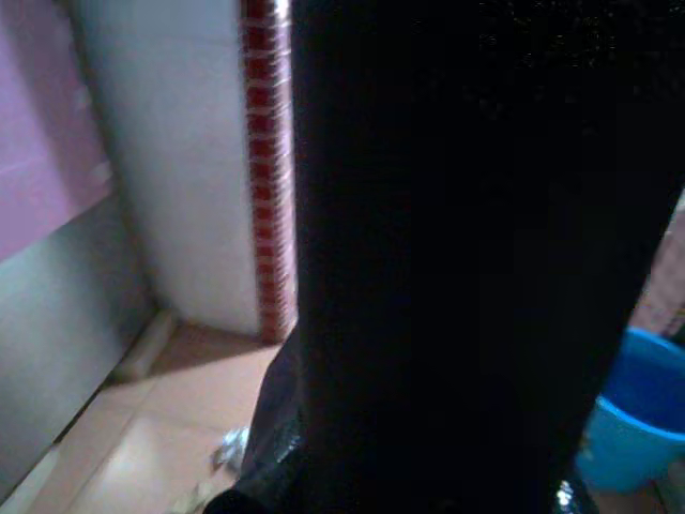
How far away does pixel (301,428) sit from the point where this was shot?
6.7 cm

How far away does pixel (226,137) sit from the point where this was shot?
86.8 cm

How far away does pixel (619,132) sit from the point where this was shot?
4.5 cm

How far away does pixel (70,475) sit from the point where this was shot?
83.7 cm

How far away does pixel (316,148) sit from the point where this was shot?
4.9 cm

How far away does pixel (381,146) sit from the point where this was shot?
4.7 cm

